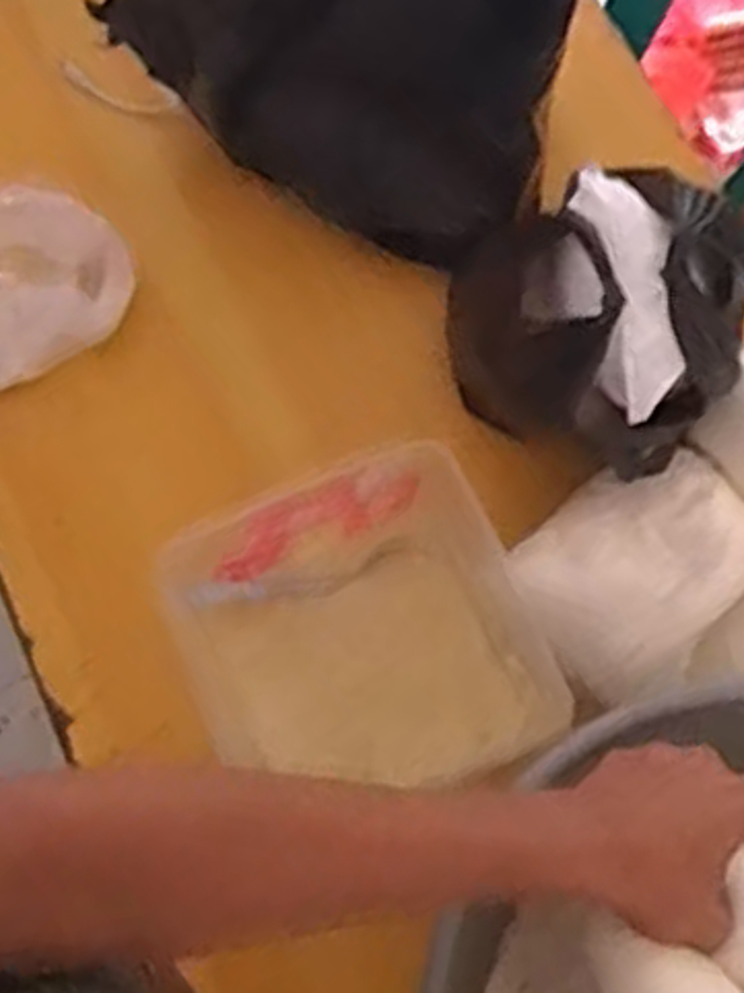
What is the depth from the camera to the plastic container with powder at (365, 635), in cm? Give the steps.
Edges: (198, 706), (508, 574)
Physical size across the line of sight ≈ 21.4 cm
Apparent size = sqrt((508 - 198)^2 + (706 - 574)^2) = 337 px
Focal length ≈ 1280 px
Depth = focal length * physical size / apparent size = 1280 * 21.4 / 337 = 81.3 cm
